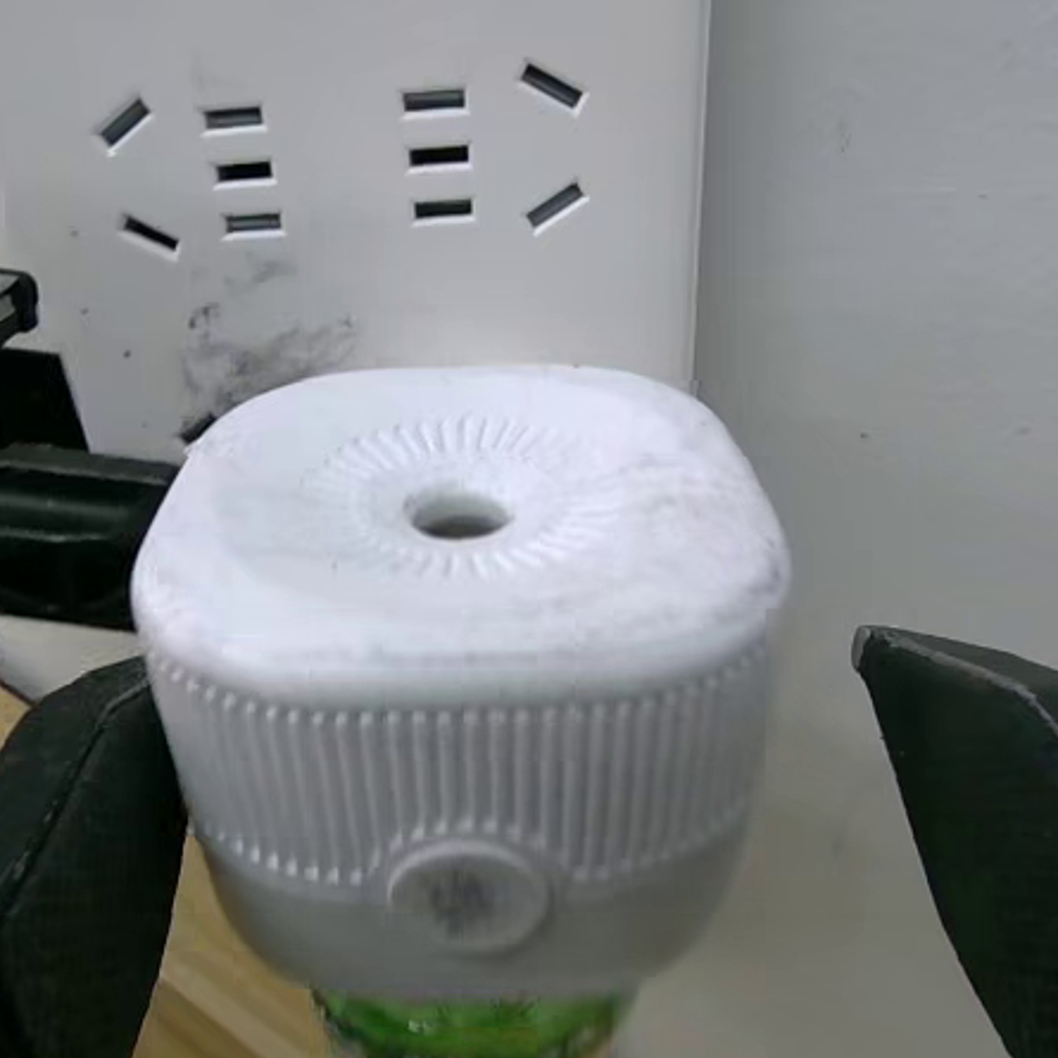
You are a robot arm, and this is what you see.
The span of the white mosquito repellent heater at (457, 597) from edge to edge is 4.9 cm.
